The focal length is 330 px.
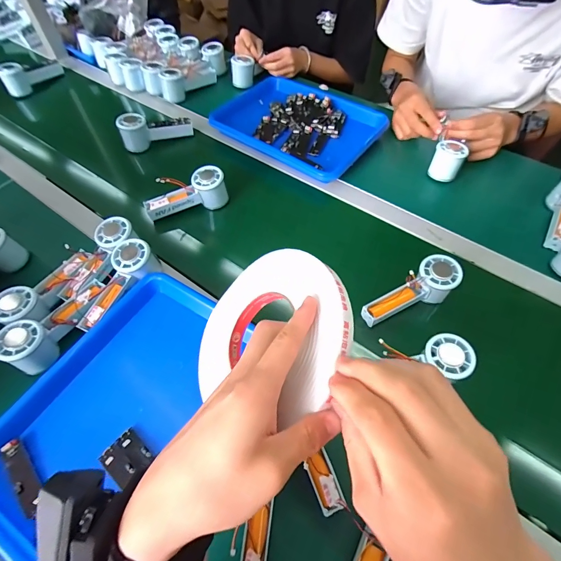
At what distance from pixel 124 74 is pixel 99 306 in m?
0.675

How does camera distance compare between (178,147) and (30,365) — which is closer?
(30,365)

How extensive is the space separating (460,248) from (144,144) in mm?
678

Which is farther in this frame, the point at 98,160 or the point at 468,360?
the point at 98,160

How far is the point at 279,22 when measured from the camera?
952mm

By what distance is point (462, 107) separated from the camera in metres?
0.849

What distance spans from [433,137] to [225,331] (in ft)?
2.069

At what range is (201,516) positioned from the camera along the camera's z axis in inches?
7.07

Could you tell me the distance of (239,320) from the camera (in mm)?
306

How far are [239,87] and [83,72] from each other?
0.504 metres

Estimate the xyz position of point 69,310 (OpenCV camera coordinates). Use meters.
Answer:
(-0.304, 0.044, 0.475)

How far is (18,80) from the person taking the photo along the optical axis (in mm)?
866

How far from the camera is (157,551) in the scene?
0.181 m

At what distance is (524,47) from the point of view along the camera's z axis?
692 mm

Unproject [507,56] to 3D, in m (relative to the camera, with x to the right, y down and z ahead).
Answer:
(0.493, -0.486, 0.718)

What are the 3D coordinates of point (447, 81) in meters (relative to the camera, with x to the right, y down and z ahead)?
(0.412, -0.490, 0.815)

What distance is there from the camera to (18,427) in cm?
40.0

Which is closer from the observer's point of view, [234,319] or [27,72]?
[234,319]

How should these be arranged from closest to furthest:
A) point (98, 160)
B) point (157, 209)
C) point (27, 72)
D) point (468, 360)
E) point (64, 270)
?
point (468, 360) → point (64, 270) → point (157, 209) → point (27, 72) → point (98, 160)

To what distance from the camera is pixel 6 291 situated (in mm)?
457

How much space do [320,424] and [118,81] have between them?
100.2 cm

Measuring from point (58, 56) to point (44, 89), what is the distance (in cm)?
11.5

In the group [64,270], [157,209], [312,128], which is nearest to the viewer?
[64,270]
